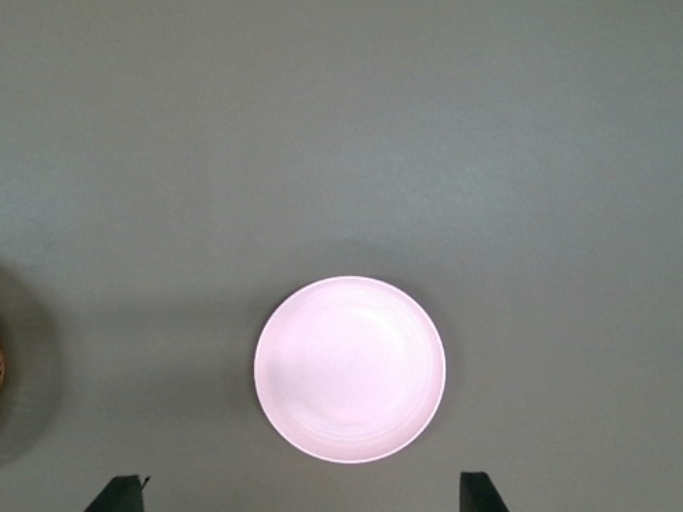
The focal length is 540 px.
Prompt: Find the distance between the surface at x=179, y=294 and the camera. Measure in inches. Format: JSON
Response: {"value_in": 22.5}

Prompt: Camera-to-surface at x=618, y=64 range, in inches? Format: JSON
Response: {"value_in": 21.9}

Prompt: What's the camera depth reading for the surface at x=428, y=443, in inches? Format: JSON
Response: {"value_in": 22.7}

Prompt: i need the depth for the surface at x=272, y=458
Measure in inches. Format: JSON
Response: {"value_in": 22.8}

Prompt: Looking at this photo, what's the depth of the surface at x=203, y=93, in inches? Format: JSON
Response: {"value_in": 22.1}

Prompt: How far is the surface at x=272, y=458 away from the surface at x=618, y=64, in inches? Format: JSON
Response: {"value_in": 21.7}

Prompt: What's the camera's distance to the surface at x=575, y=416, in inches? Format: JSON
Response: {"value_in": 22.6}

